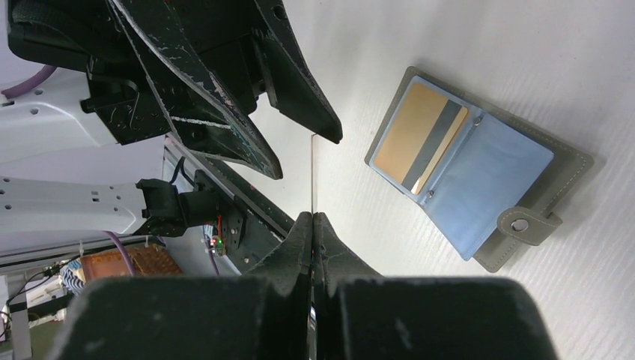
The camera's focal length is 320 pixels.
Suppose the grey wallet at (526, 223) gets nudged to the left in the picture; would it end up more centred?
Yes

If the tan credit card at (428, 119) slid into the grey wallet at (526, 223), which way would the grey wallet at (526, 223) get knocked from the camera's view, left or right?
Right

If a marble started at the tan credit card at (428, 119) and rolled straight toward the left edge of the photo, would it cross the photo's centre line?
Yes

